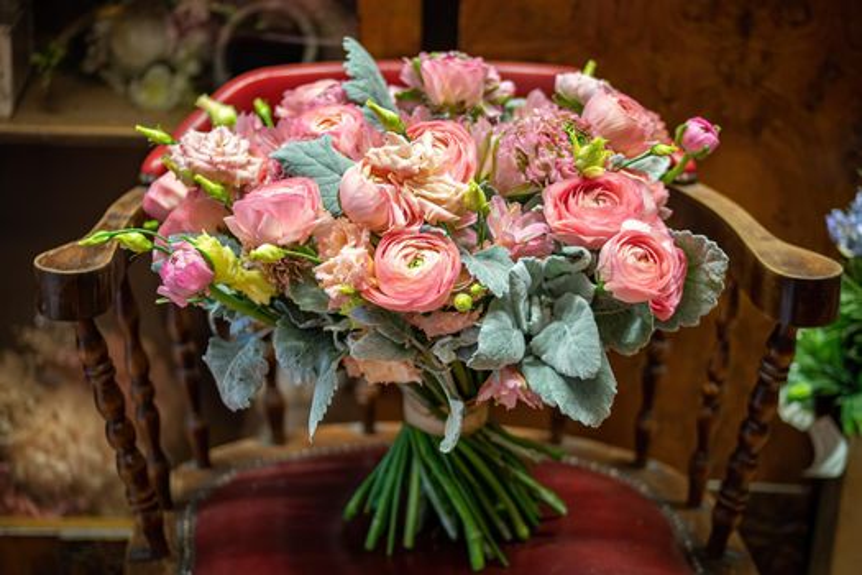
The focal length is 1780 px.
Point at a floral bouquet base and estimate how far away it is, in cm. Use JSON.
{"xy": [455, 485], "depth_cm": 120.6}
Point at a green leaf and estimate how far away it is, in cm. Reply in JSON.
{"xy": [698, 280], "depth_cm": 109.6}
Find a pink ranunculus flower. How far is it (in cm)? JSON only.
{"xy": [595, 207], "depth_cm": 106.7}
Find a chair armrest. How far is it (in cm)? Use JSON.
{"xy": [762, 258], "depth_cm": 116.2}
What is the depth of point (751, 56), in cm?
151.1
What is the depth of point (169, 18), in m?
1.534
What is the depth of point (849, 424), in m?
1.455
